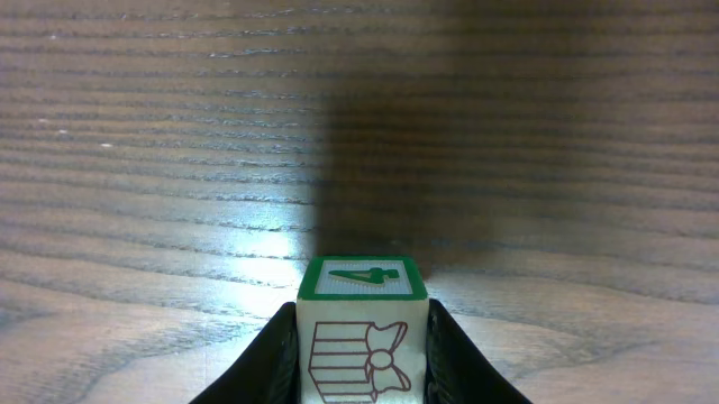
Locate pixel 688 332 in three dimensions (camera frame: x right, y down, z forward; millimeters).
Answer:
(99, 40, 108)

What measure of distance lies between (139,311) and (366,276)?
3.18 inches

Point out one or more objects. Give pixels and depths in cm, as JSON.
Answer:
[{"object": "table", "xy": [136, 134], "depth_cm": 10.6}, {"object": "block", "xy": [362, 285], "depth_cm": 8.8}]

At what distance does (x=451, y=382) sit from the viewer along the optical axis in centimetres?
6.7

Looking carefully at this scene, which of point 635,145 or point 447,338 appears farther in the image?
point 635,145

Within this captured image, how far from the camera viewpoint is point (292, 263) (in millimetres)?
112

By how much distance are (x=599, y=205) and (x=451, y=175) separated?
0.04m

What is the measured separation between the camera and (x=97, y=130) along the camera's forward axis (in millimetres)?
107

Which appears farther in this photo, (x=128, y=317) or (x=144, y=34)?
(x=128, y=317)

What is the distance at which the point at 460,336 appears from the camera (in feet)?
0.24

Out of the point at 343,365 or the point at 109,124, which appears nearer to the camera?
the point at 343,365

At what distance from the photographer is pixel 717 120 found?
0.309 ft

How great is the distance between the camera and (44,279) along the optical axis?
0.12 meters

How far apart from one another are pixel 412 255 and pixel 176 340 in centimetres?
8.4

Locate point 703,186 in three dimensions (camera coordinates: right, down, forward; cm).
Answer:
(9.4, -0.4, 9.8)

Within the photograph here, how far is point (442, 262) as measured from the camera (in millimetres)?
108

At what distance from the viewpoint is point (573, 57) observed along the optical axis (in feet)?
0.31

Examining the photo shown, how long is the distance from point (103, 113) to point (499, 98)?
0.368 ft
